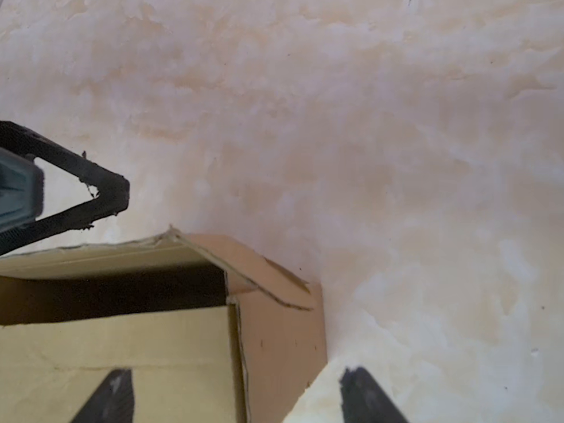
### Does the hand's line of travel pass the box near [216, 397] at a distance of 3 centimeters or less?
No.

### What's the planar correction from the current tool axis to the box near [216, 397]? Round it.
1 centimeter left, then 4 centimeters down.

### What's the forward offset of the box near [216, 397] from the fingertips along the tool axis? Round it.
Approximately 3 centimeters.

